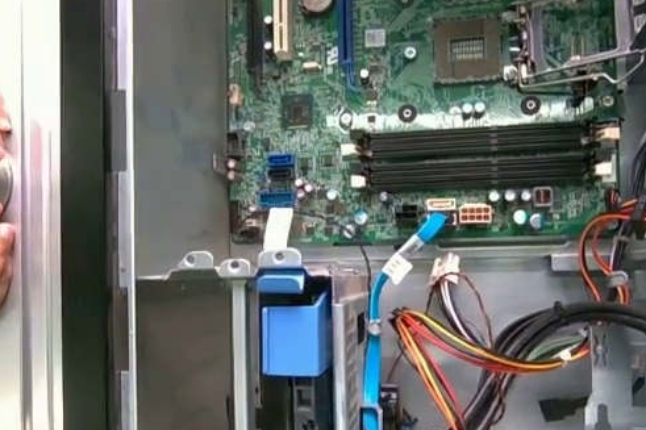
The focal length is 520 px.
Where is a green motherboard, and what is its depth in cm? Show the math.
Pixel: (379, 115)
Edges: (229, 91), (616, 91)
Size in pixels = 616 - 229 = 387 px
Actual size ≈ 24.1 cm
Distance from the camera = focal length · actual size / size in pixels = 520 · 24.1 / 387 = 32.4 cm
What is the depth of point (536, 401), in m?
0.327
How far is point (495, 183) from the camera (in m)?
0.312
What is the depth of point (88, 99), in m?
0.194
